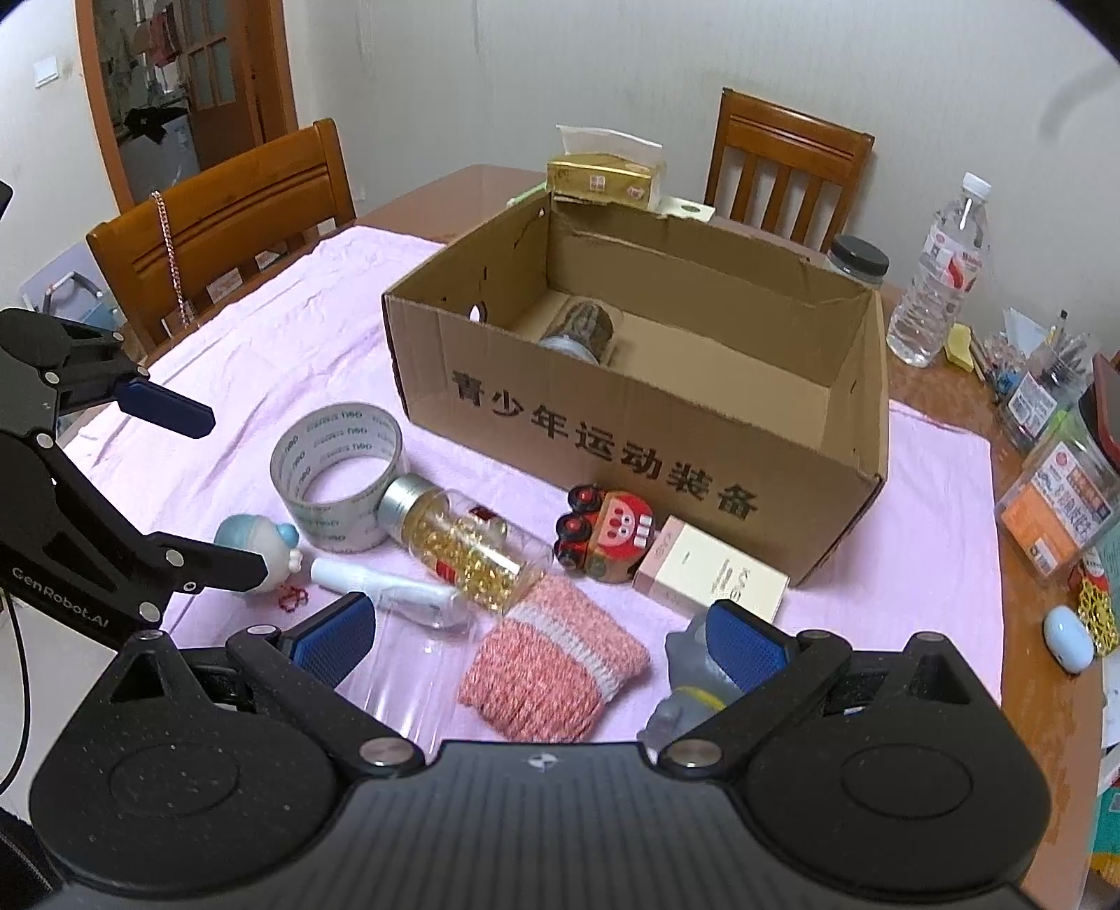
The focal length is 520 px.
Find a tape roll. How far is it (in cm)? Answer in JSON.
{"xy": [344, 431], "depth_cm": 32.3}
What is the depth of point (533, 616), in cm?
23.7
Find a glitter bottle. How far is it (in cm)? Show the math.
Position in the image: (468, 544)
Edge pixels: (439, 576), (482, 505)
Span in the image = √((482 − 439)² + (576 − 505)²) = 83 px
Actual span ≈ 4.3 cm
Depth = focal length × actual span / span in the image = 520 × 4.3 / 83 = 26.9 cm
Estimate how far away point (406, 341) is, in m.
0.302
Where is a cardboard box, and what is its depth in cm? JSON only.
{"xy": [748, 434], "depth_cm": 22.5}
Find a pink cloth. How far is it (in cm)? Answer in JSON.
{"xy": [301, 346], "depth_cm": 41.6}
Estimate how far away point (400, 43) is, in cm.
121.7
